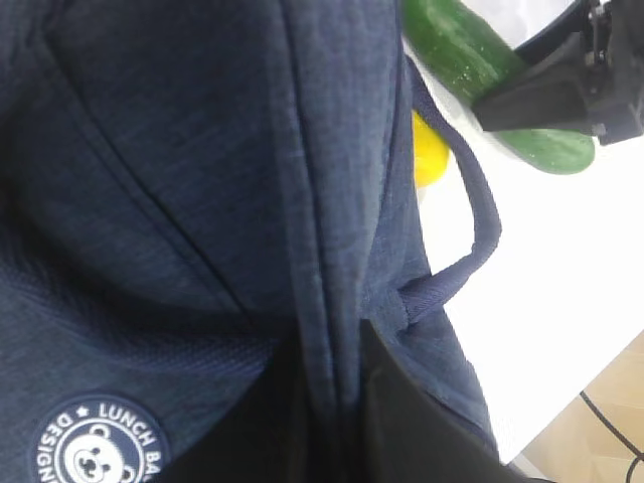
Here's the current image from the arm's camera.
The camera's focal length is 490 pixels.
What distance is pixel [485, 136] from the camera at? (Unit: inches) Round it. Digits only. 14
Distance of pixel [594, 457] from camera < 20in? no
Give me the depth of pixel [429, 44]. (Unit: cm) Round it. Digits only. 32
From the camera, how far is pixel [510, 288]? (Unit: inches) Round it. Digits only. 14
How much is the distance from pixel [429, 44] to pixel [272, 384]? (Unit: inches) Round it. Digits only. 11
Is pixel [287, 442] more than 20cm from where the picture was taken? no
